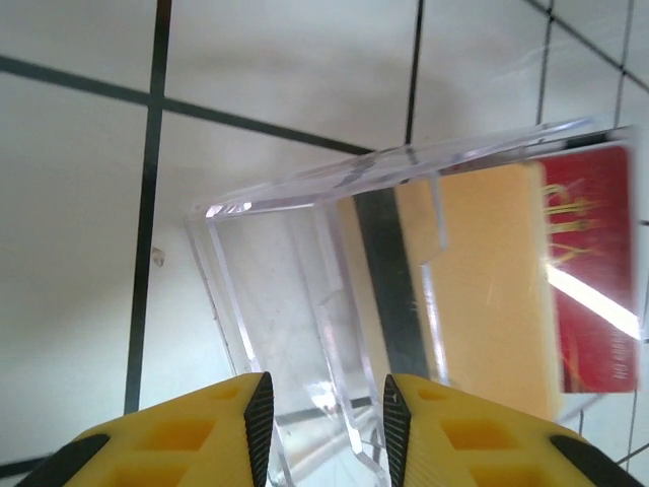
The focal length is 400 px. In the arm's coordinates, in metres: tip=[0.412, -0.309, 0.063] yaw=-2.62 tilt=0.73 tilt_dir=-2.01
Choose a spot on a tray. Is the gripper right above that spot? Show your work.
Tray: pixel (274, 294)
Spot straight below the gripper: (241, 341)
Offset right in the image: about 0.012 m
Offset up in the image: about 0.014 m
Image right, in the arm's axes = (cos(yaw), sin(yaw)) = (cos(-2.62), sin(-2.62)) = (-0.867, -0.498)
Image up, in the arm's axes = (-sin(yaw), cos(yaw)) = (0.498, -0.867)
Move = offset right * image right + offset up * image up = 0.012 * (-0.867, -0.498) + 0.014 * (0.498, -0.867) = (-0.003, -0.018) m
Target = tip + move = (0.412, -0.309) + (-0.003, -0.018) = (0.409, -0.327) m
Distance to move = sqrt((-0.003)^2 + (-0.018)^2) = 0.018 m
Lined up (within 0.02 m)? 0.018 < 0.02, so yes
